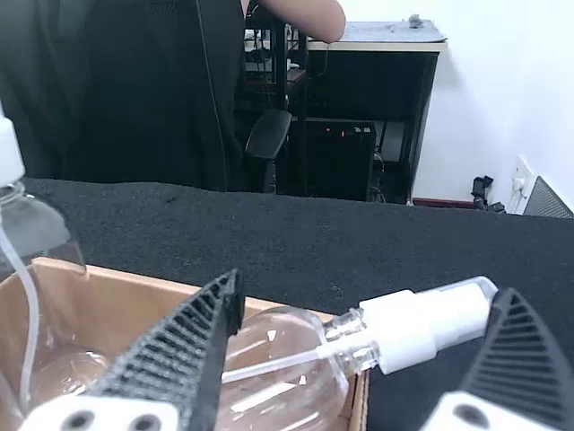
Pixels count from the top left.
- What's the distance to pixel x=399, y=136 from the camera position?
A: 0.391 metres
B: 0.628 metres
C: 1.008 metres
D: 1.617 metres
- D
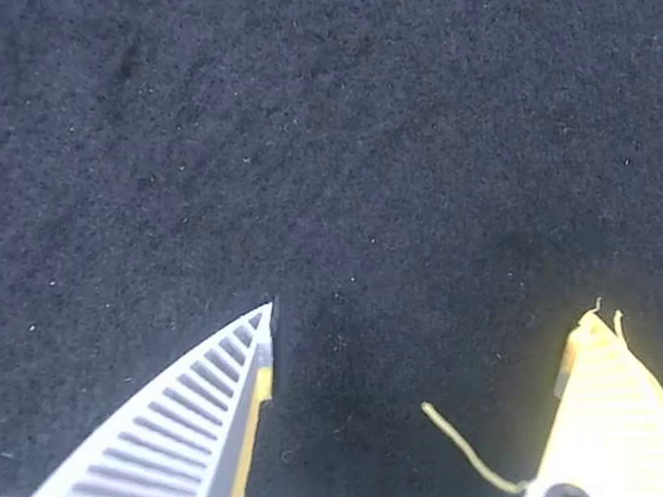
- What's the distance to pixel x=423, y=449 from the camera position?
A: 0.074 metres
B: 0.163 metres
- B
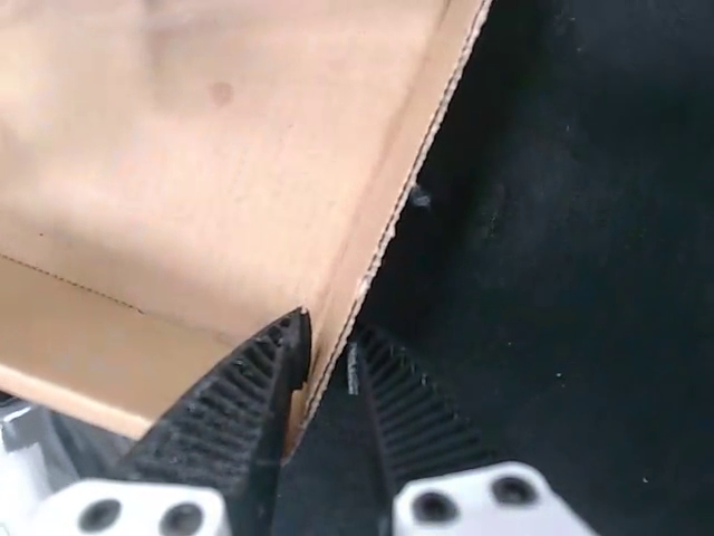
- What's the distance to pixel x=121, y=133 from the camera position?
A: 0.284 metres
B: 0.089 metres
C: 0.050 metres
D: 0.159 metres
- D
